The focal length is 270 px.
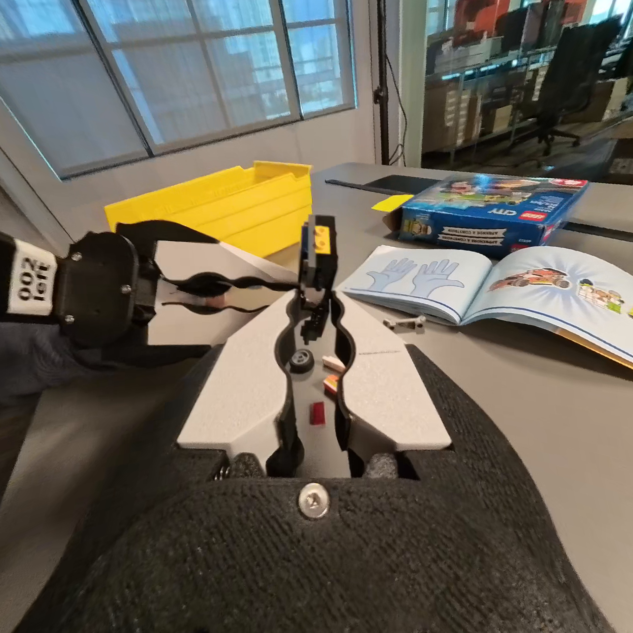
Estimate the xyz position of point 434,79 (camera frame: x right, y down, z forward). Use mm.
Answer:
(1297, -2604, 2915)

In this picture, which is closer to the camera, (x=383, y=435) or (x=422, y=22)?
(x=383, y=435)

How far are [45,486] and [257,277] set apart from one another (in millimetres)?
212

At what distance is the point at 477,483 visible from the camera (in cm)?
5.6

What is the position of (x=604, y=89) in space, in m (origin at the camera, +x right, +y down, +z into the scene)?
(3.690, -2.909, 3.403)

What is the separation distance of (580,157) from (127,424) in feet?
12.973

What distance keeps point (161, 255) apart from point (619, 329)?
303mm

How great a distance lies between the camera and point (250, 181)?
53.1cm

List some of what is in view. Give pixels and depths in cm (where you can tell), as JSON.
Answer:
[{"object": "black brick assembly", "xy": [318, 253], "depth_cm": 10.9}, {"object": "blue box", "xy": [490, 212], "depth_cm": 29.0}, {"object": "grey table", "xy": [479, 394]}, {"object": "yellow bin", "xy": [212, 212], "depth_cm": 33.4}, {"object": "open booklet", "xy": [479, 287]}]

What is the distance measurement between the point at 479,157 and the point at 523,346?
4001mm

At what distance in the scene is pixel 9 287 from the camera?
0.136 m

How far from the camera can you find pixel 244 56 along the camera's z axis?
93.54 inches

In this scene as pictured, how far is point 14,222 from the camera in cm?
190.3

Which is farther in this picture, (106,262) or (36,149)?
(36,149)

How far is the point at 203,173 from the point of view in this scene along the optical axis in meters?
2.555

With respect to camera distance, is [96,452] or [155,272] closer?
[155,272]

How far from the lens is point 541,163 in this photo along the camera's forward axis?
8.700 ft

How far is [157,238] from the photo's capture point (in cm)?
16.6
